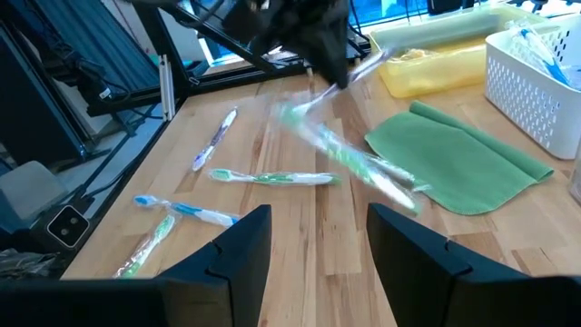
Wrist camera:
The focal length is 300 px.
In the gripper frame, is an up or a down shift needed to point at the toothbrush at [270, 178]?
Down.
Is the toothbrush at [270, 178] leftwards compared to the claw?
yes
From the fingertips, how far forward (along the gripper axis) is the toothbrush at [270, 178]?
About 27.3 cm.
